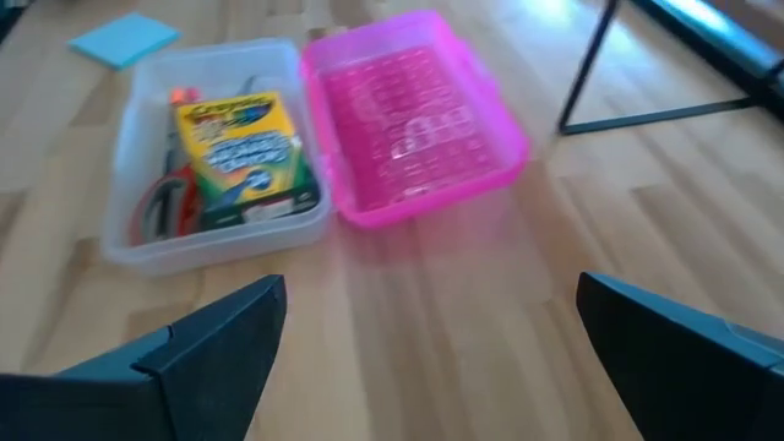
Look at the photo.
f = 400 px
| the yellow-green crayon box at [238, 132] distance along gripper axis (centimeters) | 18 |
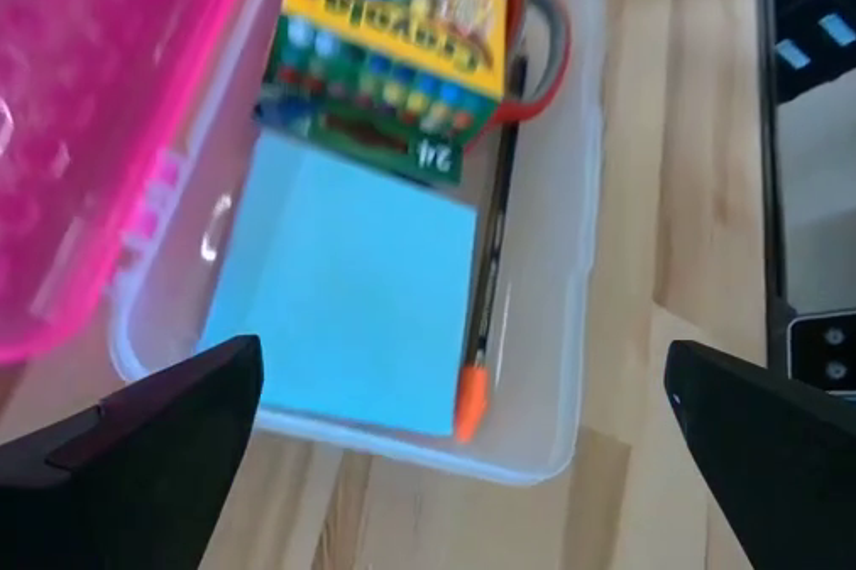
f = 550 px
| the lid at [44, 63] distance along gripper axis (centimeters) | 7 |
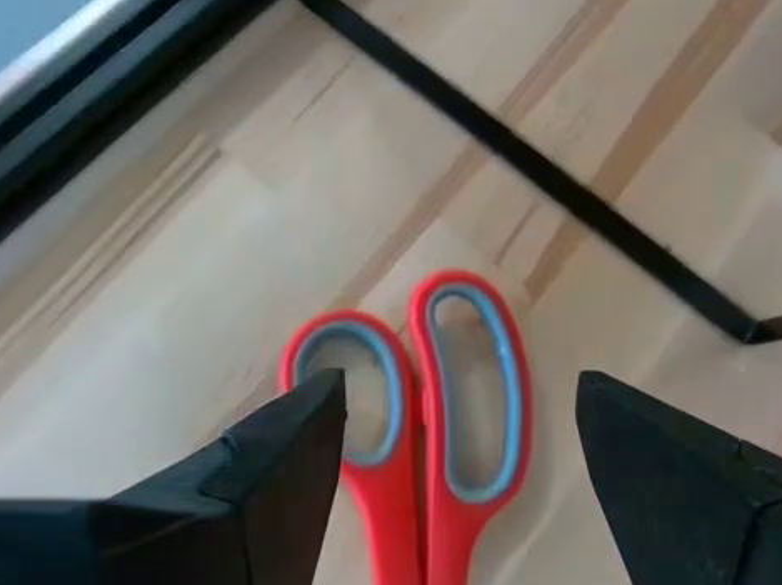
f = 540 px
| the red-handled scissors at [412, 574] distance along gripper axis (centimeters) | 2 |
